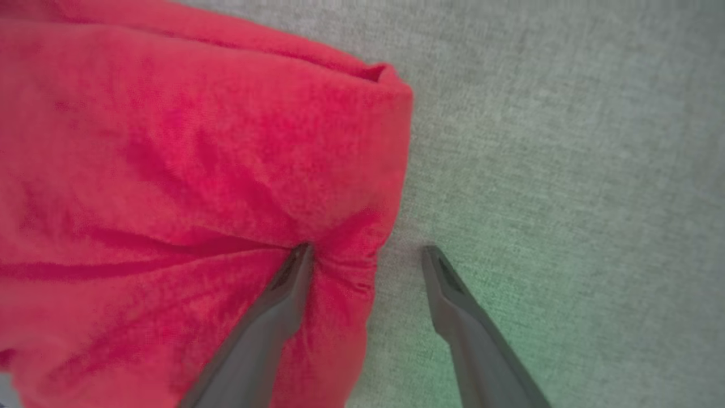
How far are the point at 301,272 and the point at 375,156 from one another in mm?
44

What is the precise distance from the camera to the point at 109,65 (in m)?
0.091

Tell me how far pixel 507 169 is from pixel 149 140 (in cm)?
12.3

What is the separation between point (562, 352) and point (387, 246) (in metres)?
0.071

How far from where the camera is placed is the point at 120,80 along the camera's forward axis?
92mm

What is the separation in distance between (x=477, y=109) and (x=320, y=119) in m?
0.051

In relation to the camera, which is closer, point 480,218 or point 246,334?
point 246,334

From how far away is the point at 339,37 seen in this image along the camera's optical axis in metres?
0.092

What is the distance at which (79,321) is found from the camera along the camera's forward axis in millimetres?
103

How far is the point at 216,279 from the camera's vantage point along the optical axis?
0.102 metres

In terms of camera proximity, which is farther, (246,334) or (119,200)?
(119,200)

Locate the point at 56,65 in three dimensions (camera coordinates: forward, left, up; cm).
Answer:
(9.4, 11.1, 5.1)

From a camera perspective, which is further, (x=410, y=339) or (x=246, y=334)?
(x=410, y=339)

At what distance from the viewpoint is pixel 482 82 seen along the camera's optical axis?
89 millimetres

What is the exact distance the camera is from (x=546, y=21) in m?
0.082

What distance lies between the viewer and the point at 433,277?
0.280 feet

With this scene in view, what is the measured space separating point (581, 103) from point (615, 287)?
6.1cm

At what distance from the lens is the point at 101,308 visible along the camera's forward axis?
0.344ft

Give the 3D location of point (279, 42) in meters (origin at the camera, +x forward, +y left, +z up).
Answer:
(0.088, 0.026, 0.052)

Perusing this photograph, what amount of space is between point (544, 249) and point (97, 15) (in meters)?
0.177

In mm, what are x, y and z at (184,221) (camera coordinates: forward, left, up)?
(99, 64, -6)
